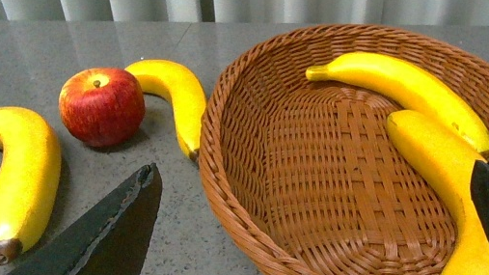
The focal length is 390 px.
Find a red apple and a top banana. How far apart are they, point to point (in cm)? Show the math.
Red apple: pixel (100, 99), depth ≈ 33.1 cm
Top banana: pixel (387, 75), depth ≈ 38.9 cm
Offset in the image plane ≈ 26.5 cm
Depth offset = 38.9 - 33.1 = 5.8 cm
Distance = √(offset in the image plane² + depth offset²) = √(26.5² + 5.8²) = 27.1 cm
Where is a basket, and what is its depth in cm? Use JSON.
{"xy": [310, 189], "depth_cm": 29.7}
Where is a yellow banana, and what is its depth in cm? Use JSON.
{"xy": [20, 204], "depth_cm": 25.7}
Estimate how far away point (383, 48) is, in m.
0.43
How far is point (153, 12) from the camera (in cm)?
67.4
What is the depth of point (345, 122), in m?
0.37
